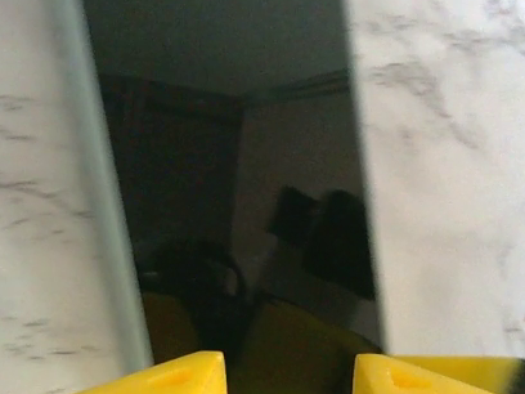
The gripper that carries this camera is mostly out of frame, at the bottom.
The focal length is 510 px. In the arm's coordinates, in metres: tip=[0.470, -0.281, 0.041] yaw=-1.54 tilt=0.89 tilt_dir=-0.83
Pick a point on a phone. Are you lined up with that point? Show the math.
Phone: at (224, 110)
Spot straight below the gripper: (206, 352)
Gap right in the image ≈ 0.003 m
Gap up in the image ≈ 0.057 m
Image right, in the arm's axes = (cos(yaw), sin(yaw)) = (cos(-1.54), sin(-1.54)) = (0.031, -1.000)
Image up, in the arm's axes = (-sin(yaw), cos(yaw)) = (1.000, 0.031)
Move = gap right × image right + gap up × image up = 0.003 × (0.031, -1.000) + 0.057 × (1.000, 0.031) = (0.057, -0.001) m
Goal = tip + move = (0.470, -0.281) + (0.057, -0.001) = (0.527, -0.282) m
Distance to move = √(0.057² + (-0.001)²) = 0.057 m
Lined up (within 0.02 m)? 0.057 ≥ 0.02, so no
